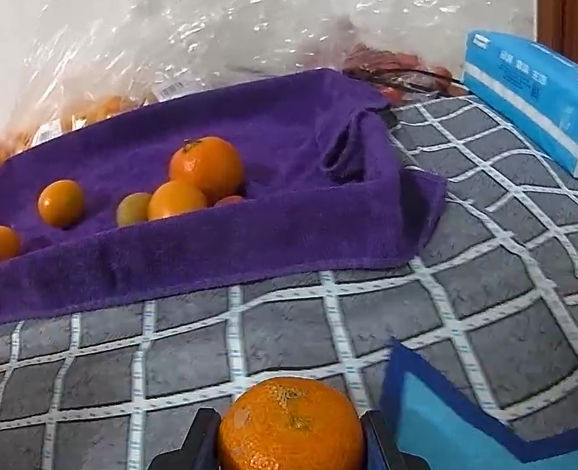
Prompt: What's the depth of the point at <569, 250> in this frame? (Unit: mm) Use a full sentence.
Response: The point at <569, 250> is at a depth of 158 mm.

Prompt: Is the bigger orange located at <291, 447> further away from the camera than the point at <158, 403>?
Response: Nope

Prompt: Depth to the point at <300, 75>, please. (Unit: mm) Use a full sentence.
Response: As far as I can tell, the point at <300, 75> is 331 mm from the camera.

